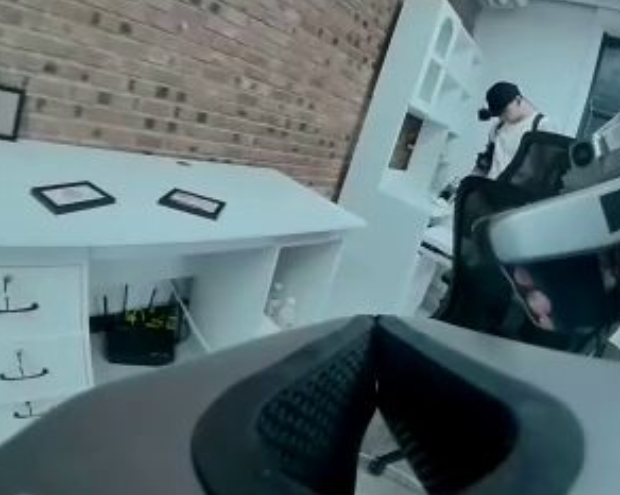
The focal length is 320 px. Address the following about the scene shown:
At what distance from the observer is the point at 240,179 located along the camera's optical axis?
1.212 metres

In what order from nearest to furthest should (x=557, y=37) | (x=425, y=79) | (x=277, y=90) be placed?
(x=277, y=90)
(x=425, y=79)
(x=557, y=37)

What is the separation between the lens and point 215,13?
0.986m

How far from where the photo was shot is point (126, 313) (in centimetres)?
131.8

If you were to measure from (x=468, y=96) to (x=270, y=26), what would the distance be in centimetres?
169.0

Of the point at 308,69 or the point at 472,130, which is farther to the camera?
the point at 472,130

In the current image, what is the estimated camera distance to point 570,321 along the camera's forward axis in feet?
0.507

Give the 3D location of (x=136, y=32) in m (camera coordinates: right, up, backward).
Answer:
(-0.610, 0.664, -0.870)

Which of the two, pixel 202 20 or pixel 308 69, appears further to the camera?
pixel 308 69

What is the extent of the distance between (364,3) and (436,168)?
131.7 cm

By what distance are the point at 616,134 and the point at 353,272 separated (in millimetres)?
1815

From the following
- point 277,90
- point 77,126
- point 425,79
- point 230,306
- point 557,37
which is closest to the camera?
point 77,126

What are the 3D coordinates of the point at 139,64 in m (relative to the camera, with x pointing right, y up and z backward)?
(-0.609, 0.579, -0.937)

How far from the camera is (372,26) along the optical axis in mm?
1497

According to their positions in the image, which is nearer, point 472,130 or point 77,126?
point 77,126

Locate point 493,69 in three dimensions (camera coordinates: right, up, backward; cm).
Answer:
(155.7, 147.4, -214.8)

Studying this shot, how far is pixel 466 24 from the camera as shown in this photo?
6.966ft

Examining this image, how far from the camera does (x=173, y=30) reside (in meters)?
0.936

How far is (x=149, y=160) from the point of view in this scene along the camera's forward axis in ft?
3.508

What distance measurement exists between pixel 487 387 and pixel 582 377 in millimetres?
25

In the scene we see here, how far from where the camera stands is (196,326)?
1.432 metres

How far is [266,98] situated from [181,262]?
78.6 centimetres

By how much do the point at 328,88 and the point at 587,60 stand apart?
7.257 ft
